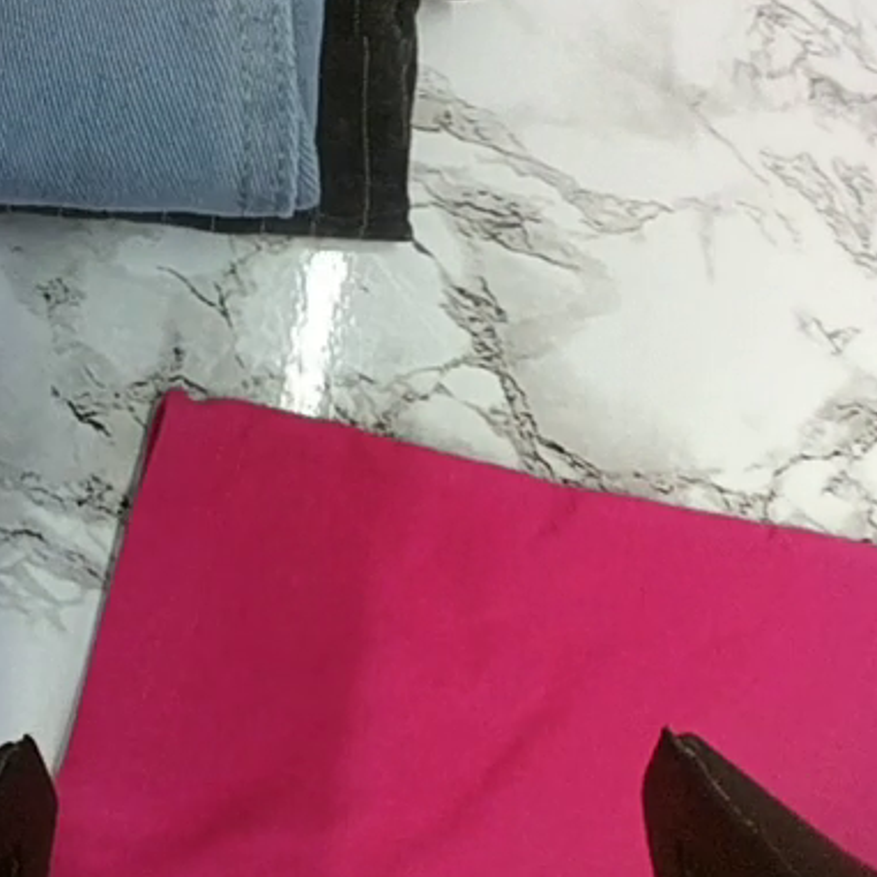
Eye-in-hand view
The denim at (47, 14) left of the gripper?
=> Yes
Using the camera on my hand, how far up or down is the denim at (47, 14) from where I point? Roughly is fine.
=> Up by 4 inches
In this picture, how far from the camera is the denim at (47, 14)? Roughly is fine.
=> Around 5 inches
